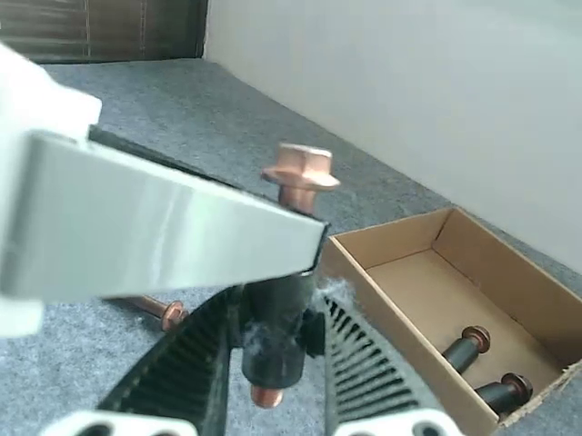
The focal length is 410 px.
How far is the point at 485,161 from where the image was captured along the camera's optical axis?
0.462 m

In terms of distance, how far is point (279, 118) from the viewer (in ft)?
2.062

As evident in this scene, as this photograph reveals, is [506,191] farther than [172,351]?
Yes

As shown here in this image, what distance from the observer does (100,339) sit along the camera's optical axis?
10.13 inches

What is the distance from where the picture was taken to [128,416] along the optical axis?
0.073 meters

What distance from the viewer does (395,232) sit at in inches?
13.73

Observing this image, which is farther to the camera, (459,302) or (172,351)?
(459,302)

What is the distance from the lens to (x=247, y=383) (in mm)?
254

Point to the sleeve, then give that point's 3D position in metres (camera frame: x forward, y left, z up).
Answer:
(273, 344), at (0.112, 0.008, -0.035)

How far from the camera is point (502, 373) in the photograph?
301mm

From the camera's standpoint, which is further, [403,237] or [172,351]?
[403,237]

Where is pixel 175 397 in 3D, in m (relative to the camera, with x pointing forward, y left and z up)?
(0.082, 0.025, -0.036)

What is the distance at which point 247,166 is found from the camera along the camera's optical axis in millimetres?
481

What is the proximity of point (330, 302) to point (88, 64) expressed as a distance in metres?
0.693

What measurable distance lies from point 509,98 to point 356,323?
0.408 m

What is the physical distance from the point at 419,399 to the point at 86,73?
678mm

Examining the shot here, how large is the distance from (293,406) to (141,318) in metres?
0.116

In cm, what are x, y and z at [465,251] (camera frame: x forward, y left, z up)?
(37.7, -15.0, -3.0)
